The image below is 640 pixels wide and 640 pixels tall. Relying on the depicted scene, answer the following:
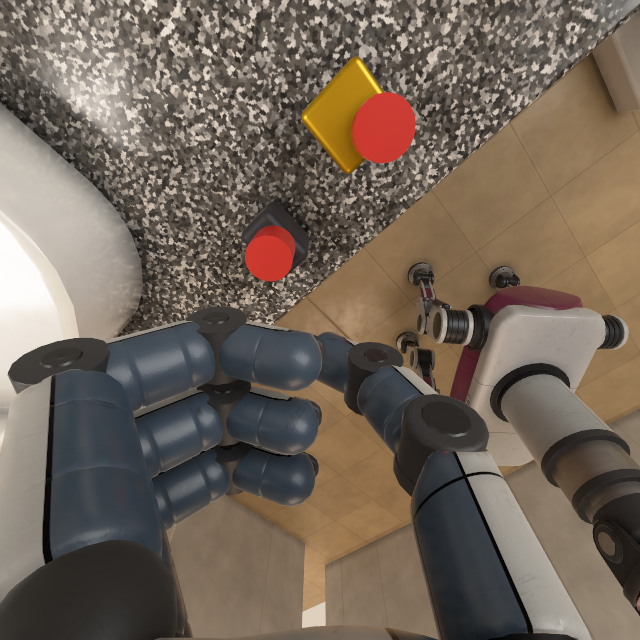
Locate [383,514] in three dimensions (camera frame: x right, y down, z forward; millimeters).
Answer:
(383, 1172, 2016)

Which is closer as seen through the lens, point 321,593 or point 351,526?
point 351,526

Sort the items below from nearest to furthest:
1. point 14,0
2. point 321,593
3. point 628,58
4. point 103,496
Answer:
1. point 103,496
2. point 14,0
3. point 628,58
4. point 321,593

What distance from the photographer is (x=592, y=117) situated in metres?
1.064

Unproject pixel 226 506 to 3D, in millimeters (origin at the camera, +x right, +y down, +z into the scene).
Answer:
(-527, 1052, 1887)

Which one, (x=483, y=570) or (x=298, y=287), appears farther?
(x=298, y=287)

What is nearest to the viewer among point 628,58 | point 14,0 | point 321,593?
point 14,0

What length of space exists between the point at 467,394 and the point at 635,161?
1.002 metres

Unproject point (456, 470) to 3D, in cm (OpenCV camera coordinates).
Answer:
(3.0, 3.3, 7.4)

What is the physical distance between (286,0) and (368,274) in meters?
1.049

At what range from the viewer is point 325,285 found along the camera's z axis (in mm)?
1330

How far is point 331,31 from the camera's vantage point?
11.68 inches

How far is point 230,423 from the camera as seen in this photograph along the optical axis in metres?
0.095

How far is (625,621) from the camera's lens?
1.224 metres

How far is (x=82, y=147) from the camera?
33.9cm

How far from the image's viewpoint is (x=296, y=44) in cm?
30.1

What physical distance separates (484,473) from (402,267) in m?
1.277

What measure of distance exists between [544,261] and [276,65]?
1.329 m

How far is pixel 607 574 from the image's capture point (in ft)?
4.377

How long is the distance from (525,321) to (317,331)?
81.6cm

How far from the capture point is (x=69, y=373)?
0.064 metres

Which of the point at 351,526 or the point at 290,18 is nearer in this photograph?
the point at 290,18

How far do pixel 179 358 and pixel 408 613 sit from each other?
2292 millimetres
